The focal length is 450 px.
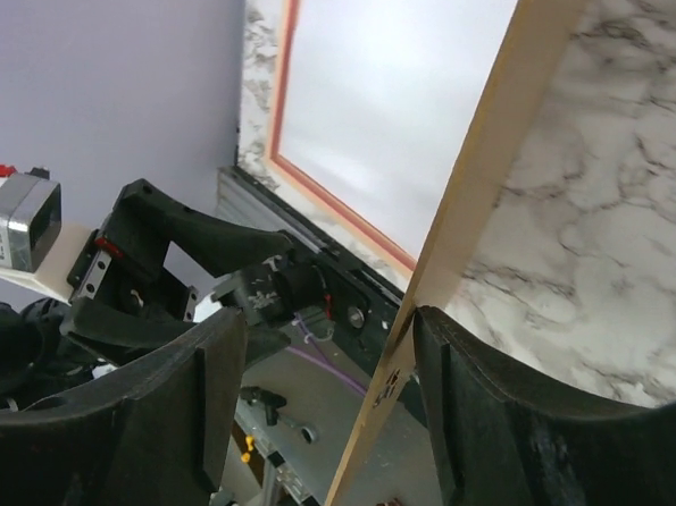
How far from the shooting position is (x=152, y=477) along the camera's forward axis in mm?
75

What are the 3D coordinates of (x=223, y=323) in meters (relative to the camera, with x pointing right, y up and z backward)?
(-0.031, -0.019, -0.121)

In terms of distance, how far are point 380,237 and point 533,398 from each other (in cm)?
46.4

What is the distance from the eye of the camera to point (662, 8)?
0.920 ft

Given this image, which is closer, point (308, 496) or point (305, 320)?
point (305, 320)

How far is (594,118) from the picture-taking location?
0.326 meters

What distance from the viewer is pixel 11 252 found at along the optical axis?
9.43 inches

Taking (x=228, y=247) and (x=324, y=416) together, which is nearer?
(x=228, y=247)

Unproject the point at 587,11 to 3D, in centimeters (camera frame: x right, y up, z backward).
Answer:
(17.8, 17.2, -31.1)

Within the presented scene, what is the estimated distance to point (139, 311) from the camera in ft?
1.006

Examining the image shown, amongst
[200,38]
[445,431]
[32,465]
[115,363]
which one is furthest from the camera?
[200,38]

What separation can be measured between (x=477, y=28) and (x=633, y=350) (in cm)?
29.4

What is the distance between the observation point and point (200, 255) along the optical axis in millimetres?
357

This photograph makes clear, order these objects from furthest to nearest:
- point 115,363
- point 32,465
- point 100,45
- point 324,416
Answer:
1. point 324,416
2. point 100,45
3. point 115,363
4. point 32,465

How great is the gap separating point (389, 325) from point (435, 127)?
24.9 centimetres

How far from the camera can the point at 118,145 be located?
656 millimetres

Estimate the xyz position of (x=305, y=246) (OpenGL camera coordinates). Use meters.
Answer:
(-0.047, 0.009, -0.645)

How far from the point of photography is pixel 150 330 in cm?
25.7

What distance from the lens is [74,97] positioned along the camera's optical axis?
23.05 inches

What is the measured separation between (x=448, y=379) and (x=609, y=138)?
306 millimetres

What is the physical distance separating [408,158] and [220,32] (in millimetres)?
384

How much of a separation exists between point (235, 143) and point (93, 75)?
0.241 m

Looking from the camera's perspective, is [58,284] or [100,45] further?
[100,45]
